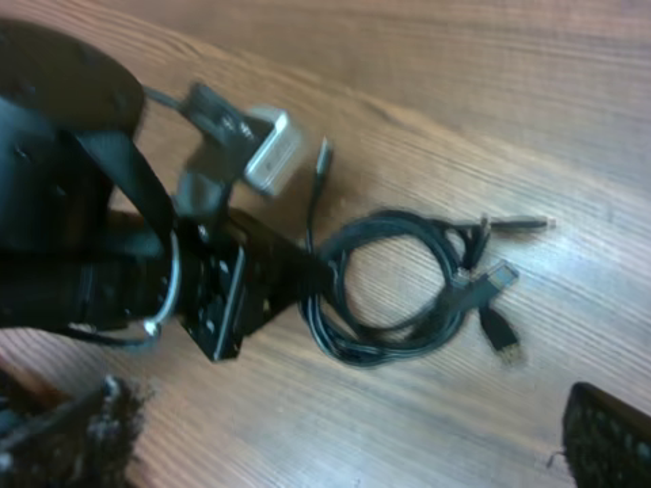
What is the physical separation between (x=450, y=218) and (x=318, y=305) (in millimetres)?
114

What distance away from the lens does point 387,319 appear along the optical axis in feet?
1.026

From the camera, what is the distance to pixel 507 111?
0.980ft

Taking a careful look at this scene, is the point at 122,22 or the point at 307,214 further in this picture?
the point at 122,22

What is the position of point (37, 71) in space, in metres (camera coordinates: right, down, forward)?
(-0.089, -0.054, 0.141)

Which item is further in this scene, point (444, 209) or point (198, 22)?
point (198, 22)

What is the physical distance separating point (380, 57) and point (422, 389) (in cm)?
25.1

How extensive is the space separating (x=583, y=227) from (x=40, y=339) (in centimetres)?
48.0

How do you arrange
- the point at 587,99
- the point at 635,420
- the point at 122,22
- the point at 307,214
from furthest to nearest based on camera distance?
the point at 122,22
the point at 307,214
the point at 587,99
the point at 635,420

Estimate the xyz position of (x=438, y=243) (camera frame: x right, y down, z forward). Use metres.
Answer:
(0.079, -0.001, 0.300)

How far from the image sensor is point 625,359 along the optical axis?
254 millimetres

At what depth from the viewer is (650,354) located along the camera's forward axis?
0.817ft

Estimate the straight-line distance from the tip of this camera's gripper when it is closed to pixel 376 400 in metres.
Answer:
0.229

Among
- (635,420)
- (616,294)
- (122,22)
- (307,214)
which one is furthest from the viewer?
(122,22)

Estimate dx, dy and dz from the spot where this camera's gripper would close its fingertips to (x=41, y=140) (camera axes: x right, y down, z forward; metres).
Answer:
(-0.090, -0.065, 0.040)

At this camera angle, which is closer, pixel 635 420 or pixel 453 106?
pixel 635 420

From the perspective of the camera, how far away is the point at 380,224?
0.320 m

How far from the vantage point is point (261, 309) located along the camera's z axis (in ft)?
0.825

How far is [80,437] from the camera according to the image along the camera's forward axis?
77mm

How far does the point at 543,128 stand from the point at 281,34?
9.06 inches

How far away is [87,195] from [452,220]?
22.5cm

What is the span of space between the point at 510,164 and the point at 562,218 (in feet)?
0.164

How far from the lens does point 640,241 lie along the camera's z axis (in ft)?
0.847

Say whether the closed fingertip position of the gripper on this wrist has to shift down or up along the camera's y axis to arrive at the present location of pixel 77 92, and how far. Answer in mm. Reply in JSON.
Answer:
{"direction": "up", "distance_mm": 83}

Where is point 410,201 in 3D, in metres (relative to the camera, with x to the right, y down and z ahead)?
(0.062, -0.031, 0.317)

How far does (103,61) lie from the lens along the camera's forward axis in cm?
16.5

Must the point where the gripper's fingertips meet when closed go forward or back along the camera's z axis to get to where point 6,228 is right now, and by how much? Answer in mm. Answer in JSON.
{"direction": "forward", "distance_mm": 55}
